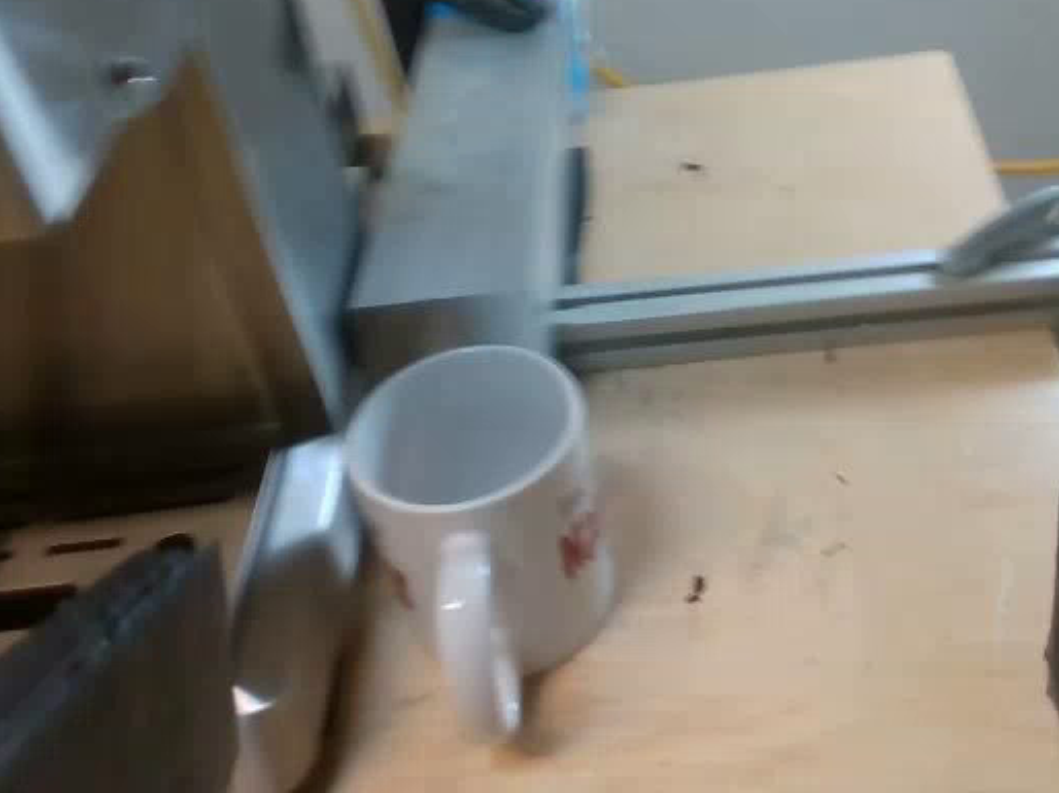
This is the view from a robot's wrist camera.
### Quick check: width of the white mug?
About 76 millimeters.

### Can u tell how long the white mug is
About 119 millimeters.

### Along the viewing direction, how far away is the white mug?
About 476 millimeters.

